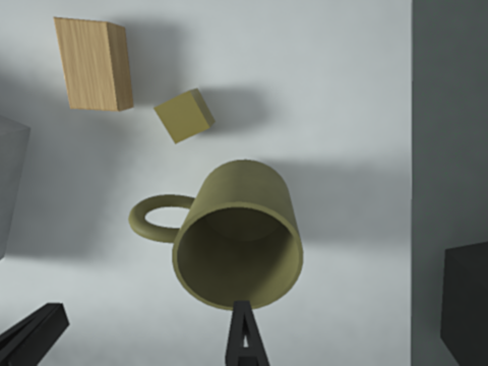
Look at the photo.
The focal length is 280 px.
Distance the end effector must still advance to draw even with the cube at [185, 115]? 10.6 cm.
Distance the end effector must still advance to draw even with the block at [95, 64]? 10.6 cm.
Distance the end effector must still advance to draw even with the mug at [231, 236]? 13.1 cm.
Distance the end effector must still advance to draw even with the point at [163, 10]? 13.2 cm.
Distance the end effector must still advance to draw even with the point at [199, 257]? 8.4 cm.
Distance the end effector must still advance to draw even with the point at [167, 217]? 13.3 cm.
